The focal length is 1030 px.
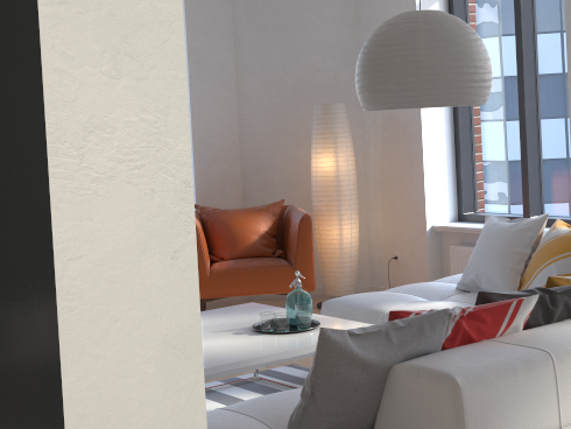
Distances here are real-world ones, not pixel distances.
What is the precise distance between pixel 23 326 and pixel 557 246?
470 centimetres

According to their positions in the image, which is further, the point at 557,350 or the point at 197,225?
the point at 197,225

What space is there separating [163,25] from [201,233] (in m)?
6.13

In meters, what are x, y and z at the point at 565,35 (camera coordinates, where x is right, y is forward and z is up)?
(1.93, 7.15, 1.23)

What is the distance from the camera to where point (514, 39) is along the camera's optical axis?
295 inches

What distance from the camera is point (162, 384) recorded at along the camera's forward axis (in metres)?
0.98

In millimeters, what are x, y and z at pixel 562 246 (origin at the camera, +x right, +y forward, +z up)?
(1411, 5354, -161)

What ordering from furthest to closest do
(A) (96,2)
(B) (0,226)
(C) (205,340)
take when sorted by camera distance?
(C) (205,340) > (B) (0,226) > (A) (96,2)

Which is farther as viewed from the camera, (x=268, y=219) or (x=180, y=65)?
(x=268, y=219)

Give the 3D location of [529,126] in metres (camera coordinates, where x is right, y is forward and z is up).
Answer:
(1.73, 7.37, 0.63)

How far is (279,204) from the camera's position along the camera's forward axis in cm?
764

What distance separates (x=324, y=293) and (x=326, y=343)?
4.99 metres

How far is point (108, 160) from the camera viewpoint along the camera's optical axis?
93 centimetres

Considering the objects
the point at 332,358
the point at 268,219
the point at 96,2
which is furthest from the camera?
the point at 268,219

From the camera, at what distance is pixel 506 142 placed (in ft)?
25.1

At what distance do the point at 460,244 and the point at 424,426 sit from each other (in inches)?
190

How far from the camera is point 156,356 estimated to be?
98 centimetres

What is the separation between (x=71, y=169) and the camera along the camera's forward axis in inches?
35.9

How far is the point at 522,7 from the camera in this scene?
23.9 feet

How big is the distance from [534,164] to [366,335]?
15.3ft

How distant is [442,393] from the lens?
9.51 ft

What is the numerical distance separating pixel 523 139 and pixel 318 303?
1.99 m

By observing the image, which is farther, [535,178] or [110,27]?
[535,178]
